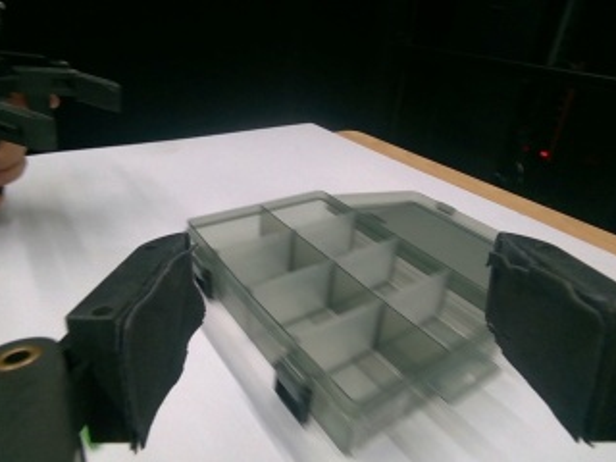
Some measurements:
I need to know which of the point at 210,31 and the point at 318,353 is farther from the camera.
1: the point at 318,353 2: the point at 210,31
2
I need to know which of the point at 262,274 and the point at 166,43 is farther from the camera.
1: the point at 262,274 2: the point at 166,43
2
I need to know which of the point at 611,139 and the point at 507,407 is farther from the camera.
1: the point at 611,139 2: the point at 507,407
1
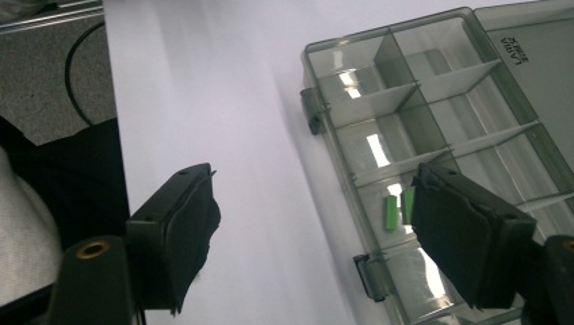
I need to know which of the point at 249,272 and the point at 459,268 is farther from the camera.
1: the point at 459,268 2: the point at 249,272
2
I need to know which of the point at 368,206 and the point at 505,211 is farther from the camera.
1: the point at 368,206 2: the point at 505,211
1
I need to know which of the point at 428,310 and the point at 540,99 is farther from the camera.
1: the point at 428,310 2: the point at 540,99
2
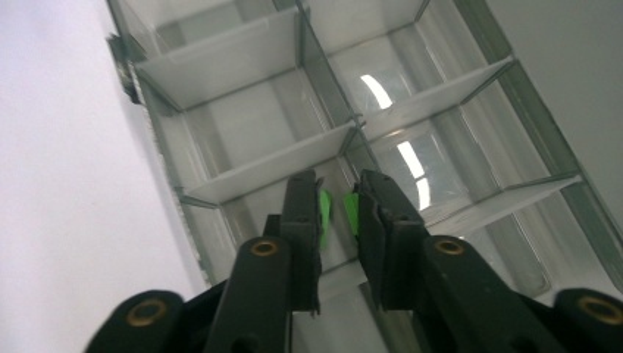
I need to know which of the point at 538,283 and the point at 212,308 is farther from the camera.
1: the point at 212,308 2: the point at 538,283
2
